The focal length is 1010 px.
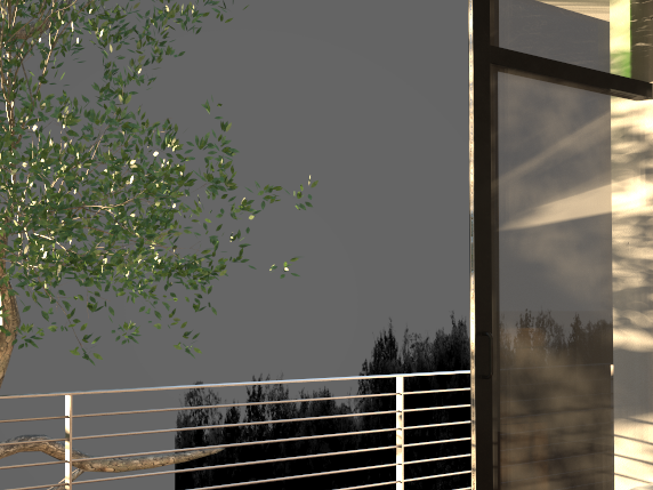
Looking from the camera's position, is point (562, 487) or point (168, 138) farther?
point (168, 138)

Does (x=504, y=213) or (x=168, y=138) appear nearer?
(x=504, y=213)

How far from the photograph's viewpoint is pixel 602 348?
404cm

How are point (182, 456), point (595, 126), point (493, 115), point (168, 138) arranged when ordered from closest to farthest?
point (493, 115), point (595, 126), point (168, 138), point (182, 456)

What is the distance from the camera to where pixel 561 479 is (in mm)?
3848

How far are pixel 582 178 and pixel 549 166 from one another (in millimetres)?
205

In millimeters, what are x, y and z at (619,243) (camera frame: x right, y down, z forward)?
(1208, -4, 4139)

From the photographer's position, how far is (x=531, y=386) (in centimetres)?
377

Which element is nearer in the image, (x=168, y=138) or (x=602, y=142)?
(x=602, y=142)

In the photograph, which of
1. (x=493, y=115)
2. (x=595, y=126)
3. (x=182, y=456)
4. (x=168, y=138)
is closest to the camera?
(x=493, y=115)

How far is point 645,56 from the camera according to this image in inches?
170

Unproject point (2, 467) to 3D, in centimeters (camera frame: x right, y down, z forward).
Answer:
(-116, 80, 362)

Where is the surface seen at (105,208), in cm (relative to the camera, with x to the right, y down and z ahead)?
(-154, -25, 709)

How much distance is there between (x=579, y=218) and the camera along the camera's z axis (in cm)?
399

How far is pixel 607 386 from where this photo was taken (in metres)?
4.05

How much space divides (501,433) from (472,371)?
0.27 metres

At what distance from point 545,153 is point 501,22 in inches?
20.6

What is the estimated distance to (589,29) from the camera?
13.4 feet

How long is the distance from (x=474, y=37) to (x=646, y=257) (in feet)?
4.23

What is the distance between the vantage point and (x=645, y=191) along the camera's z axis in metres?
4.26

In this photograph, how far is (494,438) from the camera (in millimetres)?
3636

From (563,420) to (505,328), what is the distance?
49 centimetres

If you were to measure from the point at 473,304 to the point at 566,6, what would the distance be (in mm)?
1294
